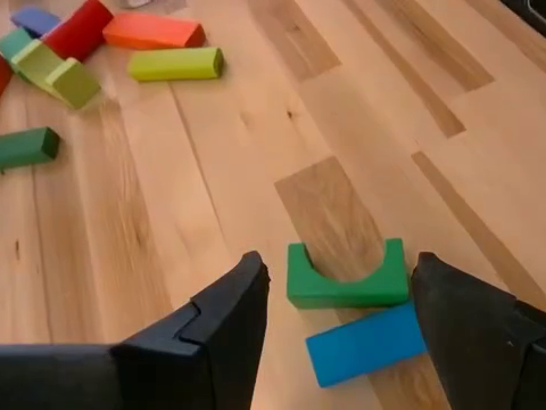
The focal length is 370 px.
Query: How far should the jaws open to grab the light green block near column 181, row 63?
Result: About 2.5 centimetres
Query: Can you tell how far the light green block near column 181, row 63 is from the camera?
Result: About 29.7 centimetres
Query: From end to end, how long is the light green block near column 181, row 63?
Result: About 8.1 centimetres
Query: Which is closer to the camera if you compare the green bar near column 22, row 148 and the green arch block near column 315, row 292?
Result: The green arch block
